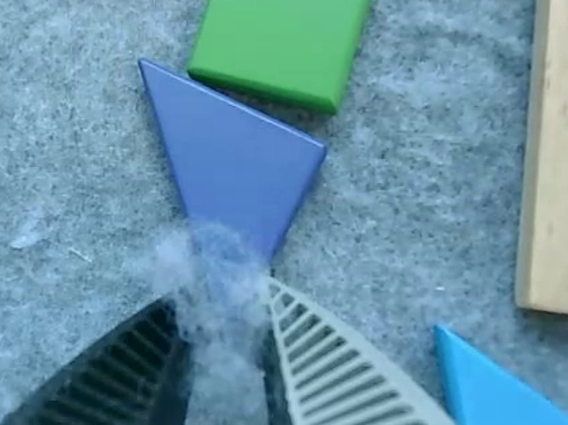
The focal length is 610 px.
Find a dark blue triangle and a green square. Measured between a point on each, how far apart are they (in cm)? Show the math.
Dark blue triangle: pixel (235, 158), depth ~ 13.1 cm
Green square: pixel (281, 16), depth ~ 13.3 cm
Offset across the image ~ 3.2 cm
Depth offset = 13.3 - 13.1 = 0.2 cm
Distance = sqrt(offset across the image**2 + depth offset**2) = sqrt(3.2**2 + 0.2**2) = 3.2 cm
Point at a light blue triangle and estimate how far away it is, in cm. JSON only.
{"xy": [521, 416], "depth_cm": 11.7}
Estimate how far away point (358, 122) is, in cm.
13.8
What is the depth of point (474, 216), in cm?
13.3
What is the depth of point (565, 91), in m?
0.13
